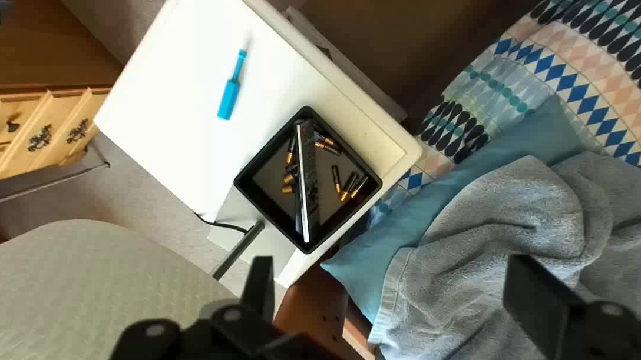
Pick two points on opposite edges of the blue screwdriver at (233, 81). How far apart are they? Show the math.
Actual size ≈ 11.2 cm
Opposite edges: (222, 118), (244, 50)
Size in pixels = √((244 - 222)² + (118 - 50)²) = 71 px
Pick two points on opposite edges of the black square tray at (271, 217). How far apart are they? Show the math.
Actual size ≈ 17.6 cm
Opposite edges: (267, 141), (347, 221)
Size in pixels = √((347 - 267)² + (221 - 141)²) = 113 px
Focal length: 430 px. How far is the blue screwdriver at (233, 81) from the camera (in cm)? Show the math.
Distance = focal length · actual size / size in pixels = 430 · 11.2 / 71 = 67.8 cm
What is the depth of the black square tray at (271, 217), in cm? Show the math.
Distance = focal length · actual size / size in pixels = 430 · 17.6 / 113 = 67.0 cm
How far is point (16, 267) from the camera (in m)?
0.29
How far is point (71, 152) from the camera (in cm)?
147.0
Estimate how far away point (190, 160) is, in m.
0.76
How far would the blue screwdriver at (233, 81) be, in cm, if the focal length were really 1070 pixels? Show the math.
Distance = focal length · actual size / size in pixels = 1070 · 11.2 / 71 = 168.8 cm
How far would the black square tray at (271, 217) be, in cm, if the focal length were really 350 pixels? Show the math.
Distance = focal length · actual size / size in pixels = 350 · 17.6 / 113 = 54.5 cm
